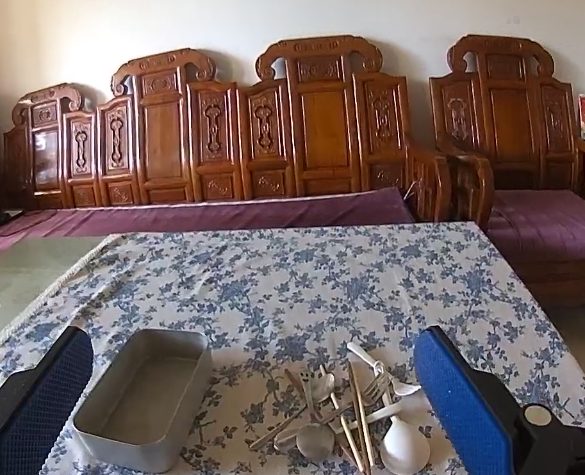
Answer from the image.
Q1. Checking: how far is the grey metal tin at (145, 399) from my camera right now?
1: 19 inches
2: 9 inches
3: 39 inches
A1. 1

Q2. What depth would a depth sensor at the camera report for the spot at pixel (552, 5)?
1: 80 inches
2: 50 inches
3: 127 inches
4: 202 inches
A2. 2

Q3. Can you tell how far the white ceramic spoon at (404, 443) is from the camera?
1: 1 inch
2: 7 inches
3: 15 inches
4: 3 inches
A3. 3

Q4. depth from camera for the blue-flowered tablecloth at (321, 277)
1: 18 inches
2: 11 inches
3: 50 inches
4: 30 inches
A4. 4

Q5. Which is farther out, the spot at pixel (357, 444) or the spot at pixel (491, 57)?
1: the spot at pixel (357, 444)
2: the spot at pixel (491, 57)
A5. 2

